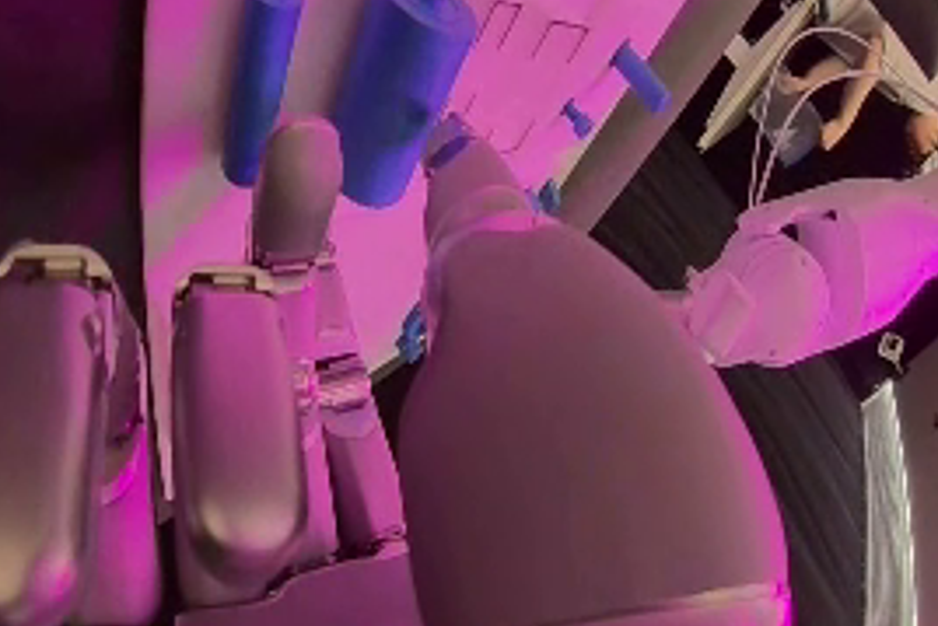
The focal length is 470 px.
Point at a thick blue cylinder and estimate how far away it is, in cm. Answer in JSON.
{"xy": [418, 33], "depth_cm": 11.6}
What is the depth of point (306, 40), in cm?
13.0
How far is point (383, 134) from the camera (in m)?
0.135
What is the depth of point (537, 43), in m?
0.181
